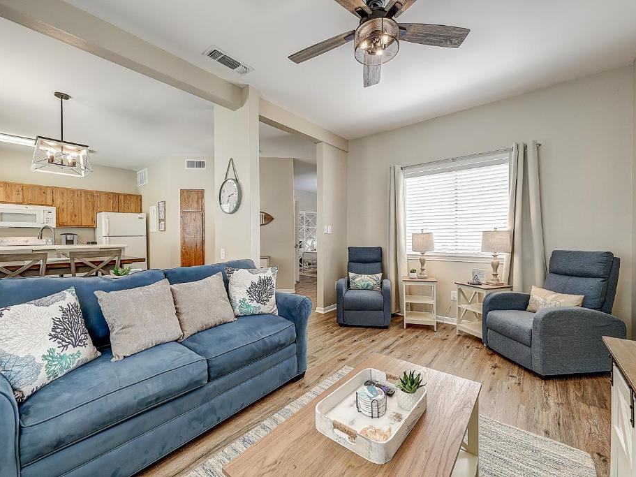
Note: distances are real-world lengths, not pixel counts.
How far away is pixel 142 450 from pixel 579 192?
417cm

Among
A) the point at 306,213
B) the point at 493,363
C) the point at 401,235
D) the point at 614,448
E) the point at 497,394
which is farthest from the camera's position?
the point at 306,213

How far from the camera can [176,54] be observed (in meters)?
2.59

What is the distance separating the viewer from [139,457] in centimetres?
148

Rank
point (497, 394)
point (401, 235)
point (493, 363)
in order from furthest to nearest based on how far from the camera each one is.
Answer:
point (401, 235) > point (493, 363) > point (497, 394)

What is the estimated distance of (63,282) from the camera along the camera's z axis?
180cm

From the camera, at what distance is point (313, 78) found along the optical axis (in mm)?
2960

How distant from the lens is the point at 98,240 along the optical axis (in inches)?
246

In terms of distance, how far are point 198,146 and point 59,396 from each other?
188 inches

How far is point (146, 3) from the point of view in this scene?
6.65 ft

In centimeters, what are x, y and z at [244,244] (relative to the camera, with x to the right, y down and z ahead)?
(-81, 7, 324)

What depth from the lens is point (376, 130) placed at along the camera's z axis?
443 cm

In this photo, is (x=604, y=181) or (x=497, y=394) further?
(x=604, y=181)

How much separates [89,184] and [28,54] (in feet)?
14.0

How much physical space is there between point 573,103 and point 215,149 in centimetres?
394

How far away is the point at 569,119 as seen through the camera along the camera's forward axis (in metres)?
3.00

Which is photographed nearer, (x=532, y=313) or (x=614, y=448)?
(x=614, y=448)

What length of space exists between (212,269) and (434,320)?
2714 millimetres

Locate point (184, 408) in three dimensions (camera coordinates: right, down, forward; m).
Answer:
(-0.75, 0.96, 1.65)

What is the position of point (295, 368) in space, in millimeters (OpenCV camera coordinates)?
(-180, 1060, 2376)

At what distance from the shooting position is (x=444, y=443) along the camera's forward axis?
107cm

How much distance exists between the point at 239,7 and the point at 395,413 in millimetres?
2673
